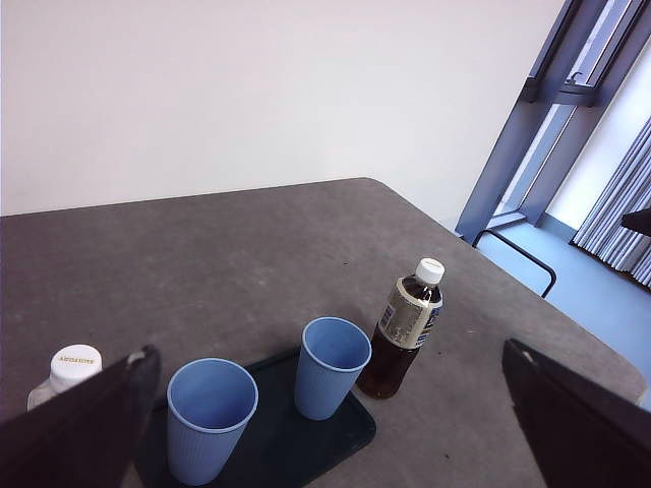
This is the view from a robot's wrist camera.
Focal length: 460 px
what is distance between the white cap located at 76,364 and the dark bottle located at 406,327
Reply in plain English.
The distance is about 14.6 inches.

From this vantage point, how far off is the white cap located at 76,364? Reply in plain English.
It's 12.0 inches away.

How far away from the viewer does the surface at 446,106 sit? Reply in plain English.
Looks like 53.1 inches.

What depth would a depth sensor at the camera report for the dark bottle located at 406,327? Reply in plain English.
Close to 22.5 inches.

Check whether the distance from the camera to the surface at 426,44 is below 20 inches. (Y/N)
N

Of the surface at 144,460 and the surface at 296,151, which has the smaller depth? Reply in plain English.
The surface at 144,460 is nearer the lens.

